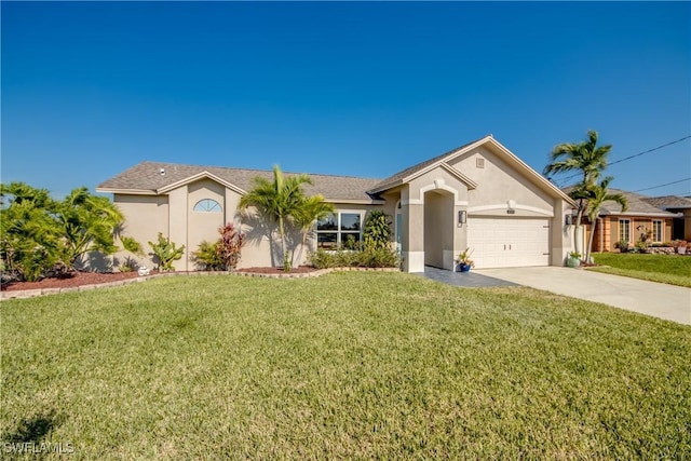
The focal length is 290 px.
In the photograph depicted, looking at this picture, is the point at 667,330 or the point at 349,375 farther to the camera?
the point at 667,330

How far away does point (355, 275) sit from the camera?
438 inches

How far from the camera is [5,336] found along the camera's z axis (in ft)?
17.1

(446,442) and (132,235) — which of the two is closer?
(446,442)

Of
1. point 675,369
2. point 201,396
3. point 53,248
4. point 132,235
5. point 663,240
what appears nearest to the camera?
point 201,396

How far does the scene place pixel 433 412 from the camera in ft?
10.1

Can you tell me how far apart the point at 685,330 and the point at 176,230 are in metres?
15.3

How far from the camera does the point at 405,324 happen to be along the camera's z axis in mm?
5742

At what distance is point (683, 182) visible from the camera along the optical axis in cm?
2550

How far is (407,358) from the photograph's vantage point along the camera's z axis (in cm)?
426

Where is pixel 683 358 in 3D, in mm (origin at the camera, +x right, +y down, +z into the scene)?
(5148, 1954, 4375)

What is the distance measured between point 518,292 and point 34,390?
1059cm

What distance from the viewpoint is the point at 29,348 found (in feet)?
15.5

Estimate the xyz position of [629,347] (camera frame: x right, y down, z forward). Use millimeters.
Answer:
(4725, 1937, 4777)

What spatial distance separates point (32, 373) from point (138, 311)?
271 centimetres

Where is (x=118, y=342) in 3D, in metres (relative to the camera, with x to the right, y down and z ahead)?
(-3.87, 1.91, 4.90)

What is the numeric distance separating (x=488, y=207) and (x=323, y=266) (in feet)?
28.3

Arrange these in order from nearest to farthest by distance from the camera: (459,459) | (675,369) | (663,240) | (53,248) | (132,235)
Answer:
1. (459,459)
2. (675,369)
3. (53,248)
4. (132,235)
5. (663,240)

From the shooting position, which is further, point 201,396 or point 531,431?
point 201,396

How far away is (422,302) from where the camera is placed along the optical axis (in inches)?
290

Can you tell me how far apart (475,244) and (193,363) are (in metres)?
13.3

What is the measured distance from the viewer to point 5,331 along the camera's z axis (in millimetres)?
5438

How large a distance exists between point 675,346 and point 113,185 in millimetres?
17002
